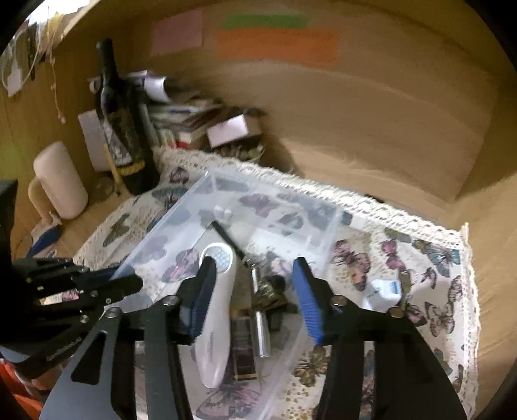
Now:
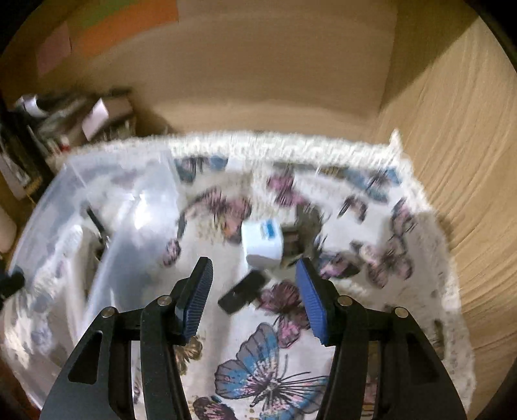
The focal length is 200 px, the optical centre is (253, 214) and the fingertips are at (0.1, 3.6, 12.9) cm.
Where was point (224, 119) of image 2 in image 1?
[343, 172]
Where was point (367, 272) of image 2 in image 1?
[430, 325]
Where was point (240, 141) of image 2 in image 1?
[364, 204]
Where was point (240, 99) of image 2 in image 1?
[363, 160]
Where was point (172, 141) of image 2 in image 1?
[307, 184]
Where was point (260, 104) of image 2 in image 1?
[376, 170]
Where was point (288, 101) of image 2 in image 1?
[398, 175]
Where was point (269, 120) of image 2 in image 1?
[379, 186]
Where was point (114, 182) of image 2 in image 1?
[243, 203]
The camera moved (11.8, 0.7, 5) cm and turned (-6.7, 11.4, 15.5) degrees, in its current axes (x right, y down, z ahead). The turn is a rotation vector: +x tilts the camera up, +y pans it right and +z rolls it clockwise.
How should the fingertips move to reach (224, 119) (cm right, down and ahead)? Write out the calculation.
Same point in image 1: (343, 172)
Lens distortion: too large to triangulate
Estimated depth ≈ 30.5 cm
Right of the camera ≈ -4.8 cm
Down from the camera ≈ -15.8 cm
From the fingertips = (right, down, depth) - fingertips = (-4.8, -15.8, 30.5) - (0.1, 3.6, 12.9) = (-4.9, -19.4, 17.6) cm
Between the fingers? no
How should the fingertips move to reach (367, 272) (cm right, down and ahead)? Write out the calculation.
Same point in image 1: (430, 325)
Lens distortion: too large to triangulate
Estimated depth ≈ 15.8 cm
Right of the camera ≈ 10.6 cm
Down from the camera ≈ 5.4 cm
From the fingertips = (right, down, depth) - fingertips = (10.6, 5.4, 15.8) - (0.1, 3.6, 12.9) = (10.5, 1.8, 2.9) cm
Between the fingers? no
